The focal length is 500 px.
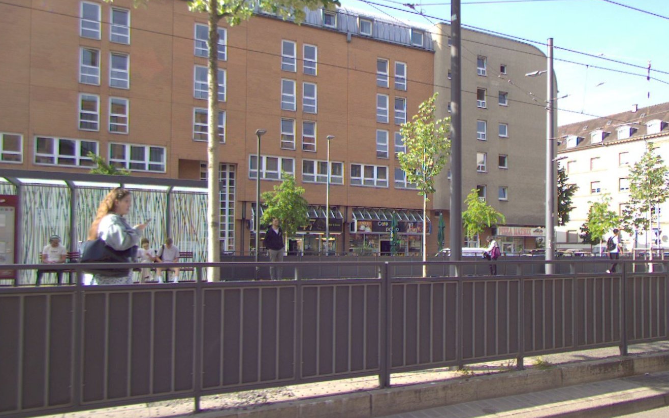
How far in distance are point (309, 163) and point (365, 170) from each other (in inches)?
206

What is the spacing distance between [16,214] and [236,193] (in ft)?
72.0

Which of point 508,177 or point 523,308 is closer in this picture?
point 523,308

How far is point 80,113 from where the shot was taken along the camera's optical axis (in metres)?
34.2

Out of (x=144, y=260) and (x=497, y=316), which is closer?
(x=144, y=260)

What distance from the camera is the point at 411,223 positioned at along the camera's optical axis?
3998 cm

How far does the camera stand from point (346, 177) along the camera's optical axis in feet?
127

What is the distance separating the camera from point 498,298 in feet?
14.4

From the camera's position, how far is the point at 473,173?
139 feet

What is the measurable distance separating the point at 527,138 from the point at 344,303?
4523 cm

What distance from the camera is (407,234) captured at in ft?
136

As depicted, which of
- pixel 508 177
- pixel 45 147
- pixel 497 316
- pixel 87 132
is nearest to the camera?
pixel 497 316

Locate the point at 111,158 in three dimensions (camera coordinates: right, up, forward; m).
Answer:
(-14.22, 3.08, 33.53)

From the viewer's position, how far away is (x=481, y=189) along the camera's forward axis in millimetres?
42964

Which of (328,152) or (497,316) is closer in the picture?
(497,316)

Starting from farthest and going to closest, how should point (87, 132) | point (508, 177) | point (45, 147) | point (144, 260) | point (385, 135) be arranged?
point (508, 177) > point (385, 135) > point (45, 147) > point (87, 132) > point (144, 260)

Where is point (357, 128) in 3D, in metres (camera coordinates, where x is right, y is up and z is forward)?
(1.85, 6.00, 39.22)

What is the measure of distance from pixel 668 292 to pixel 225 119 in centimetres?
3293

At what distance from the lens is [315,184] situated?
37.6 metres

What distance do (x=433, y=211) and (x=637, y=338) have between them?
37.8m

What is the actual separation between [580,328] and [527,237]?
145ft

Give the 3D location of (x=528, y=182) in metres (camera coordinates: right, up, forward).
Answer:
(17.79, 2.35, 44.75)

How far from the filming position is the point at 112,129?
32.9 m
